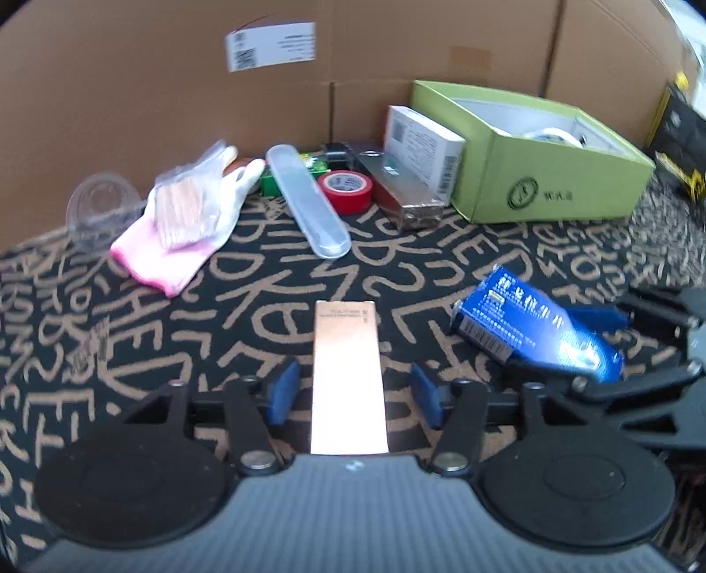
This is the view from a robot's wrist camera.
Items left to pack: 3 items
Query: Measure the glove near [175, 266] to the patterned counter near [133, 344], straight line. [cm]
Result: 6.4 centimetres
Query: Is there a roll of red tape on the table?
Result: Yes, there is.
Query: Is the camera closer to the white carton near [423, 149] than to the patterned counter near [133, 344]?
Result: nope
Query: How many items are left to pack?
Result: There are 3 items left to pack.
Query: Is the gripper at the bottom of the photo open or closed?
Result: The gripper is open.
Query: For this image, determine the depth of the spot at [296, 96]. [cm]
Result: 27.9 centimetres
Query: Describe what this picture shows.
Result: A gripper reaches over a dark cloth printed with pale letters, where small boxes and other items lie in front of a cardboard wall.
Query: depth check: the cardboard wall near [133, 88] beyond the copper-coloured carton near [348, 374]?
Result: yep
